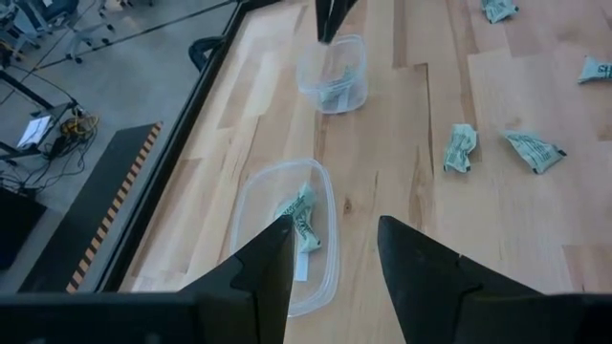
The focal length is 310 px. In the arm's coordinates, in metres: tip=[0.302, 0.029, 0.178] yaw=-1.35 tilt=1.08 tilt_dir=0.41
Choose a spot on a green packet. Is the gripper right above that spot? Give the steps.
Green packet: pixel (540, 153)
Spot straight below the gripper: (399, 338)
Gap right in the image ≈ 0.145 m
Gap up in the image ≈ 0.125 m
Image right, in the arm's axes = (cos(yaw), sin(yaw)) = (cos(-1.35), sin(-1.35)) = (0.219, -0.976)
Image up, in the arm's axes = (-sin(yaw), cos(yaw)) = (0.976, 0.219)
Move = gap right · image right + gap up · image up = 0.145 · (0.219, -0.976) + 0.125 · (0.976, 0.219) = (0.154, -0.114) m
New position = tip + move = (0.302, 0.029) + (0.154, -0.114) = (0.456, -0.085) m
Length of the move = √(0.154² + (-0.114)²) = 0.192 m
Lined up (within 0.02 m)? 0.192 ≥ 0.02, so no
